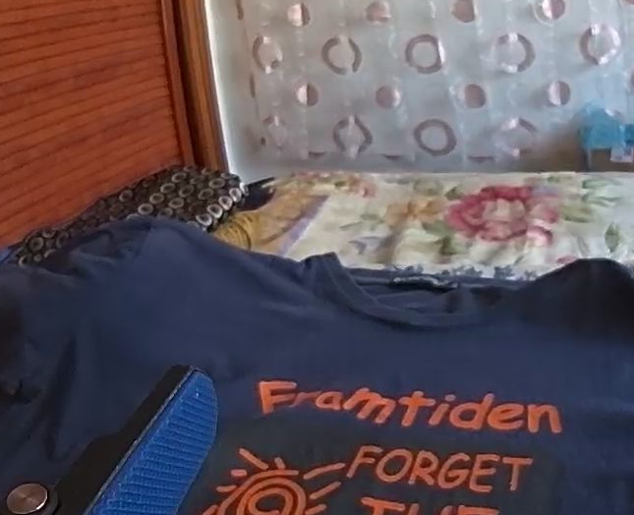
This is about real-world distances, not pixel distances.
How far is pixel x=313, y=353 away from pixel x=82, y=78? 93 cm
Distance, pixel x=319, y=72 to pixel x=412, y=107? 39 cm
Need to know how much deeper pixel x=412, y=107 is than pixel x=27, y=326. 177 cm
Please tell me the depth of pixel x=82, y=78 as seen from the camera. 111 cm
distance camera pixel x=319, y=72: 225 cm
